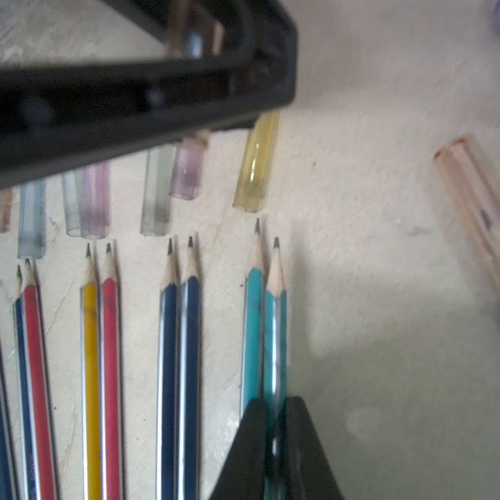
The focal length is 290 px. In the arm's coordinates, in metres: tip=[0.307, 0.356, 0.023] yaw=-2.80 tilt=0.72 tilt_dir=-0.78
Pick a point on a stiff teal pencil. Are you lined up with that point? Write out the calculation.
Stiff teal pencil: at (275, 329)
Where the gripper would land, going straight down: (285, 412)
Error right in the picture ~ -0.002 m
Error up in the picture ~ 0.027 m
Picture right, in the arm's axes = (cos(yaw), sin(yaw)) = (cos(-2.80), sin(-2.80)) = (-0.942, -0.335)
Picture up, in the arm's axes = (-sin(yaw), cos(yaw)) = (0.335, -0.942)
Move = error right * picture right + error up * picture up = -0.002 * (-0.942, -0.335) + 0.027 * (0.335, -0.942) = (0.011, -0.025) m
Goal = tip + move = (0.307, 0.356) + (0.011, -0.025) = (0.318, 0.331) m
Length of the move = sqrt(0.011**2 + (-0.025)**2) = 0.027 m
Lined up (within 0.02 m)? 0.027 >= 0.02, so no
